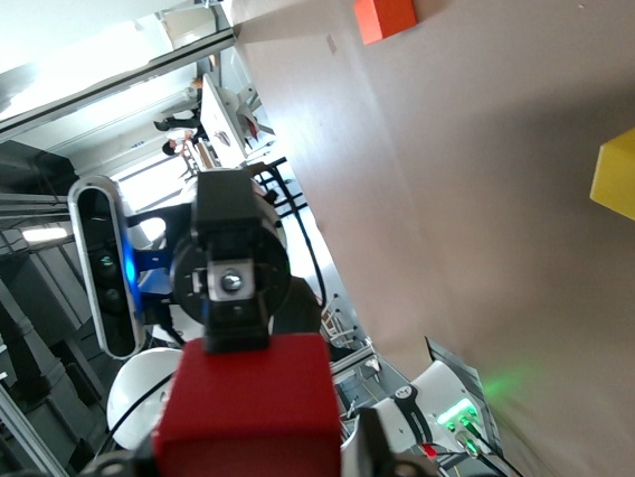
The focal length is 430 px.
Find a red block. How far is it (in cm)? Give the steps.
Location: (246, 437)
Edge pixels: (153, 436), (339, 436)
Apparent size = 339 - 153 = 186 px
Physical size ≈ 5.3 cm
Distance from the camera = focal length * physical size / apparent size = 430 * 5.3 / 186 = 12.3 cm
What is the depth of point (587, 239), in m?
0.413
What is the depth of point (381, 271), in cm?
104.3
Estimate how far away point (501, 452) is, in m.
0.858
